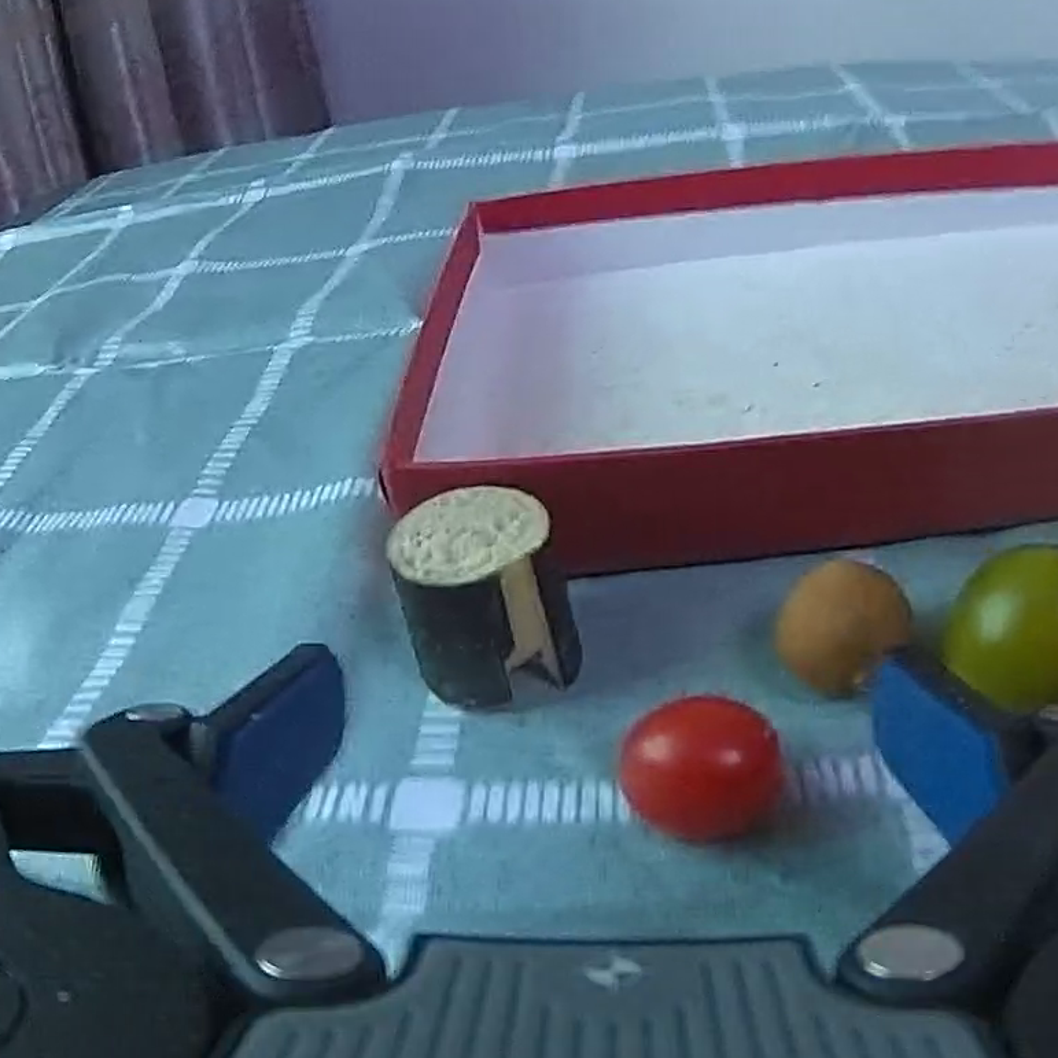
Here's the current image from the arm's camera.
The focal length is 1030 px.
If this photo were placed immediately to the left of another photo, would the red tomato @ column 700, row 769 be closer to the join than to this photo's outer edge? yes
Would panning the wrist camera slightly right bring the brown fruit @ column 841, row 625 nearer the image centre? yes
